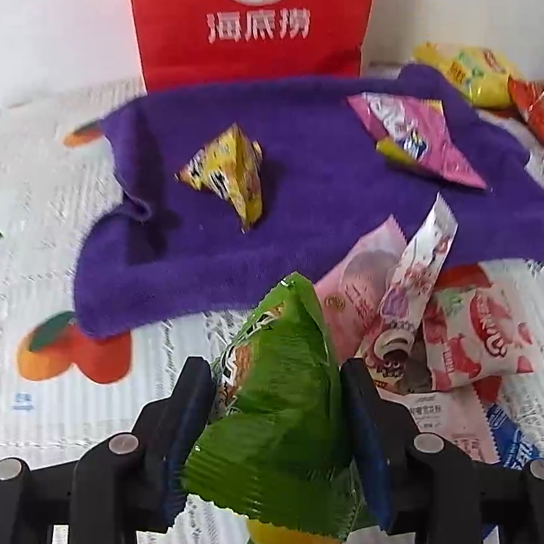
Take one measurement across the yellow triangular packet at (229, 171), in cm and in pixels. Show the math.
Real span ≈ 5.6 cm
Edges: (202, 148), (263, 200)
Span in the image = √((263 − 202)² + (200 − 148)²) = 80 px
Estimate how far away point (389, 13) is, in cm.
43.5
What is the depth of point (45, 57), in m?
0.376
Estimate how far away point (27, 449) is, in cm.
18.1
